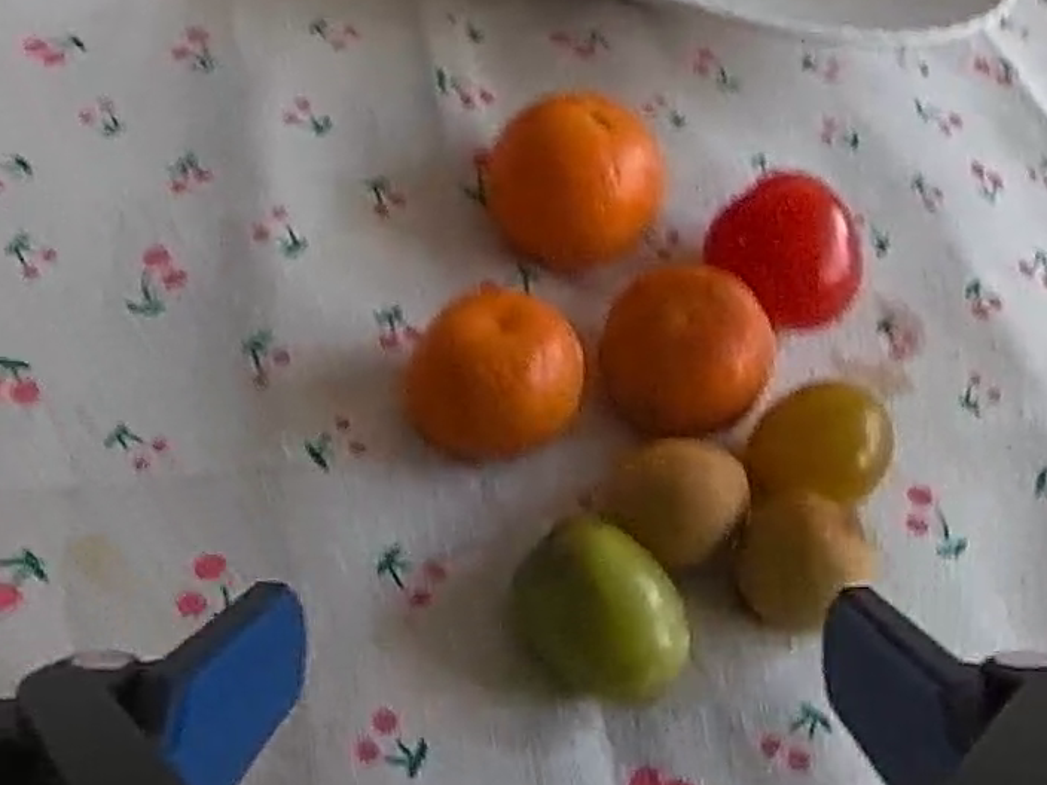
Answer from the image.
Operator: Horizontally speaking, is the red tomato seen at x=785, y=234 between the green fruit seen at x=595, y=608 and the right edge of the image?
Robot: yes
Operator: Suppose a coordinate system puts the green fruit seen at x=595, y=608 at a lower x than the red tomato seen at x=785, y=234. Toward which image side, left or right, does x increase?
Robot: right
